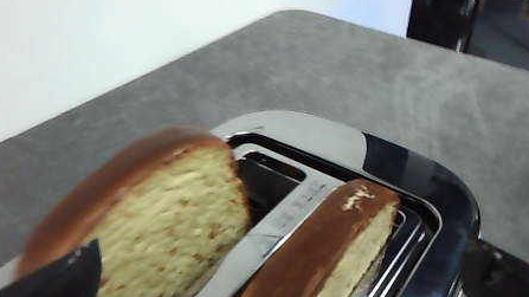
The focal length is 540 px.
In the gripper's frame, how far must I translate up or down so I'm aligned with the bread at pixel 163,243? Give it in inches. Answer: Down: 1.7 in
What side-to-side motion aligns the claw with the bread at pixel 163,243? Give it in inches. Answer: Left: 2.0 in
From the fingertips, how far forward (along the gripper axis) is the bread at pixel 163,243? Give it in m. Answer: 0.080 m
